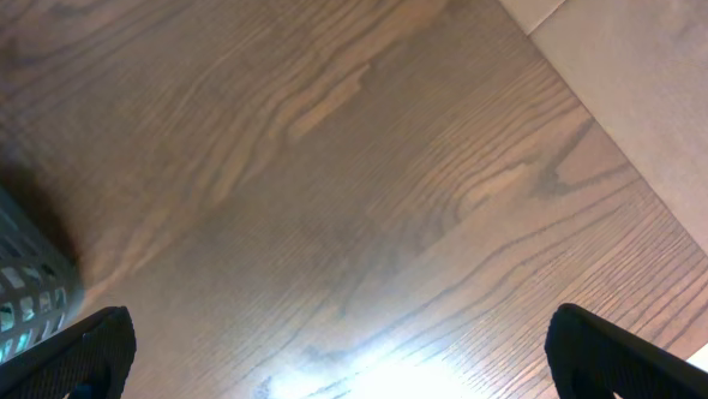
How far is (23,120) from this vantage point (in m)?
0.419

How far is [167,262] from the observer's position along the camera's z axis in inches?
16.56

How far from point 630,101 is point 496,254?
194 mm

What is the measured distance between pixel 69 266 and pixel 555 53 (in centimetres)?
56.8

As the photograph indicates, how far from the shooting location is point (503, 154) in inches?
16.92

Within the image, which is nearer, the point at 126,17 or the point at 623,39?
the point at 623,39

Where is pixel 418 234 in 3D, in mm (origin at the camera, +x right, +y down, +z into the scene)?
(69, 38, 427)

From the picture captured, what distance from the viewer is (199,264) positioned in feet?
1.383

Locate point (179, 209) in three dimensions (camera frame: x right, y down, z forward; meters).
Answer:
(-0.192, 0.011, 0.422)

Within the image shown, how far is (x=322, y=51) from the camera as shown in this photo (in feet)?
1.400

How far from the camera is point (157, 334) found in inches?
16.52

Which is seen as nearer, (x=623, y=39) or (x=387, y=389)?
(x=623, y=39)

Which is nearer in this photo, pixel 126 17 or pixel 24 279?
pixel 24 279

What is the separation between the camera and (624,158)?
433 millimetres

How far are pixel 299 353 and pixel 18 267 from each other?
0.277 metres

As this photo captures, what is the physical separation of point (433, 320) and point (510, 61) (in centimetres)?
29.5

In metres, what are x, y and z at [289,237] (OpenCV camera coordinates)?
(-0.070, 0.041, 0.424)

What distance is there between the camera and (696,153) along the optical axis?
0.349 m

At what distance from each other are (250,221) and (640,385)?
1.284ft

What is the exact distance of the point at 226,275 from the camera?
16.61 inches

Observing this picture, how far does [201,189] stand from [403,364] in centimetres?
29.3
